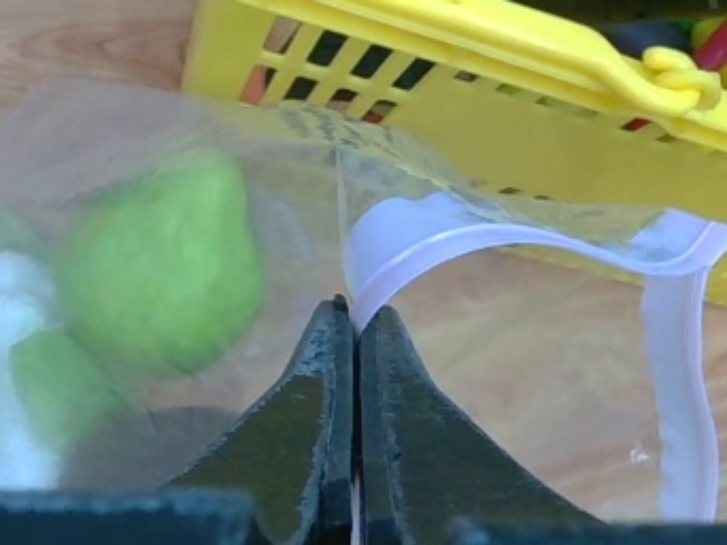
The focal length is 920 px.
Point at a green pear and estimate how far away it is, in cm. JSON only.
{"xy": [160, 262], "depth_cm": 31.2}
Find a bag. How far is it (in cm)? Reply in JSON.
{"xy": [66, 324], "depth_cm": 32.6}
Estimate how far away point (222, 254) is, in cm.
31.6
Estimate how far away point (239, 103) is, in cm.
34.3
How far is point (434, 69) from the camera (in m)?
0.291
